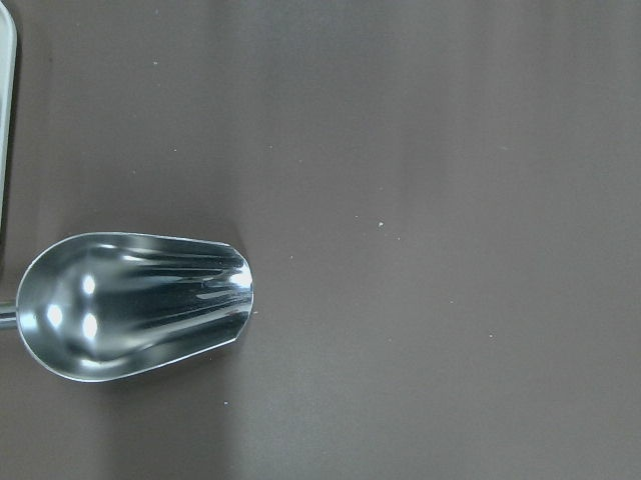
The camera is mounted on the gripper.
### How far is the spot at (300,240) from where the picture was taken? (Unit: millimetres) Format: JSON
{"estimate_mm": 346}

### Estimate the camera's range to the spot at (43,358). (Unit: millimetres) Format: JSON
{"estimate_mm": 294}

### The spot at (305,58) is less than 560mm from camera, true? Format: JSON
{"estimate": true}

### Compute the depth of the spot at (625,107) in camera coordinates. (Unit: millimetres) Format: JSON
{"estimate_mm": 356}

